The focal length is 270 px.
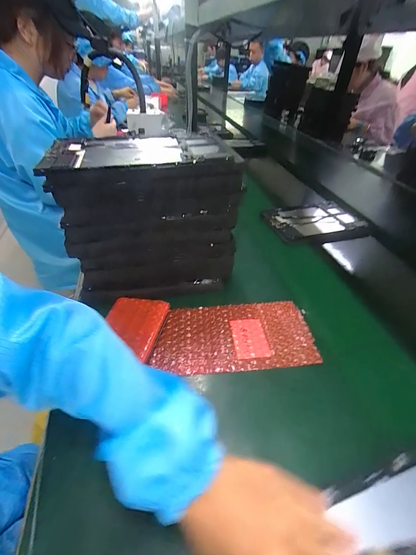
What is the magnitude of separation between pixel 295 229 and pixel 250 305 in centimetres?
28.4

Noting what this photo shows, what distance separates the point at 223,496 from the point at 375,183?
1.367m

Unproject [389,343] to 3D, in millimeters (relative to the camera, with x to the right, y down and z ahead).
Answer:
(299, 109, 440)

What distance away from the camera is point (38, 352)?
232 mm

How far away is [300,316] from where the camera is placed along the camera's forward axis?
0.426 m

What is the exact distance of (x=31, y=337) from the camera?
23.3 cm

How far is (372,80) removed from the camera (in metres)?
1.380

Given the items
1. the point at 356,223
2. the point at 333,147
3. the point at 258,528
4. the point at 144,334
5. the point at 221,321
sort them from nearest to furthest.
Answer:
the point at 258,528 → the point at 144,334 → the point at 221,321 → the point at 356,223 → the point at 333,147

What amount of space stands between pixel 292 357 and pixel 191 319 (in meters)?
0.162

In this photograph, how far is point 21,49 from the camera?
2.383ft

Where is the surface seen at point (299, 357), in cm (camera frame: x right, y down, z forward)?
(12.9, 11.4, 37.7)

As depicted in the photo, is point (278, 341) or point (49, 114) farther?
point (49, 114)

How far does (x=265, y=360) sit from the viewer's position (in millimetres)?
372

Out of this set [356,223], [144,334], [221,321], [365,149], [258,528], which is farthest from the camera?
[365,149]

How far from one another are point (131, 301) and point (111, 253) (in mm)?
84

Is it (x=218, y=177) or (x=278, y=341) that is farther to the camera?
(x=278, y=341)

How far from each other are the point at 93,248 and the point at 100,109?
78.2 centimetres

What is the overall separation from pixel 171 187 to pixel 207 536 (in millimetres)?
338

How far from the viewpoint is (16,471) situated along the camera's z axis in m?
0.329

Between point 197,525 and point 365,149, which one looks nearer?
point 197,525

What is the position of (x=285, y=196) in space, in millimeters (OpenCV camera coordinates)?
(295, -307, 1009)

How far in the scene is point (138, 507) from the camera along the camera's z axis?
212 mm

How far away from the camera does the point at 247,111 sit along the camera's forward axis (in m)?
2.037
